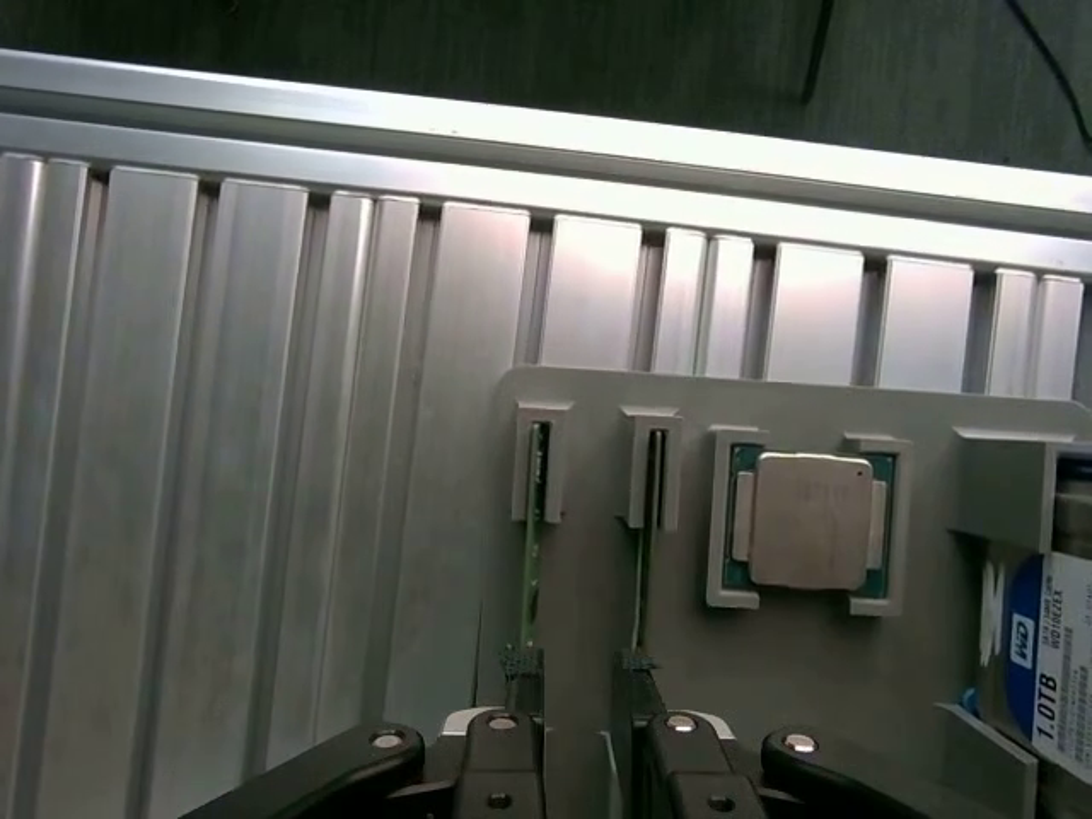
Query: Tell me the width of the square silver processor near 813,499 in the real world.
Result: Approximately 38 millimetres.
